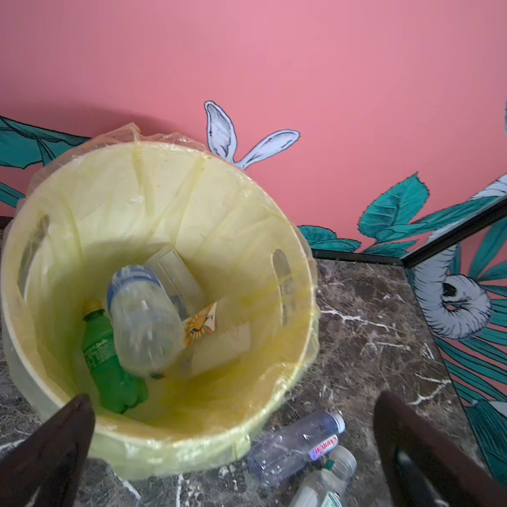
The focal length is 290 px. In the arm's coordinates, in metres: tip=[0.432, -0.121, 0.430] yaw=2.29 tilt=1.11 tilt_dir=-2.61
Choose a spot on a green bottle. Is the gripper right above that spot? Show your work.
Green bottle: at (122, 388)
Going straight down, the gripper lands at: (164, 433)
Gap right in the image ≈ -0.021 m
Gap up in the image ≈ 0.064 m
Image right, in the arm's axes = (cos(yaw), sin(yaw)) = (cos(2.29), sin(2.29)) = (-0.659, 0.752)
Image up, in the arm's axes = (-sin(yaw), cos(yaw)) = (-0.752, -0.659)
Move = gap right · image right + gap up · image up = -0.021 · (-0.659, 0.752) + 0.064 · (-0.752, -0.659) = (-0.034, -0.058) m
New position = tip + move = (0.432, -0.121) + (-0.034, -0.058) = (0.398, -0.179) m
Distance to move = √((-0.034)² + (-0.058)²) = 0.067 m
Lined up (within 0.02 m)? 0.067 ≥ 0.02, so no
